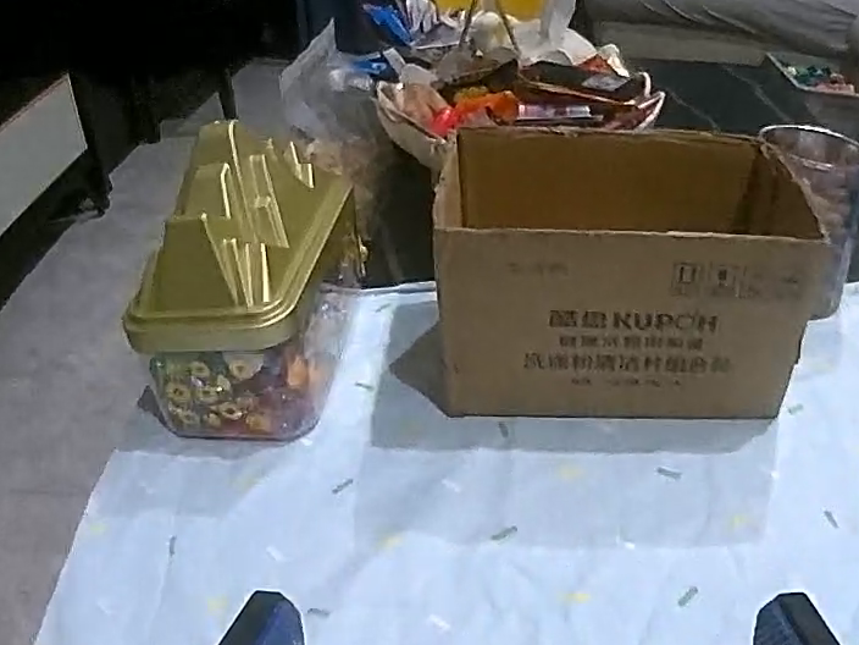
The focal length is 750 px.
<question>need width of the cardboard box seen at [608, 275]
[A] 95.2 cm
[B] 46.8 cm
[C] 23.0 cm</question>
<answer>C</answer>
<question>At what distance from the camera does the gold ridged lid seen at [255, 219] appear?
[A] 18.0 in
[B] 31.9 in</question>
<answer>A</answer>
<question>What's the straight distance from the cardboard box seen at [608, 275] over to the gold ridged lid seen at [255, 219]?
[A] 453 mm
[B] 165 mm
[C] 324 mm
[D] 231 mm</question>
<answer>D</answer>
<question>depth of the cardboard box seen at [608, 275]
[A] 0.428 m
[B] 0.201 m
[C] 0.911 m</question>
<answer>A</answer>
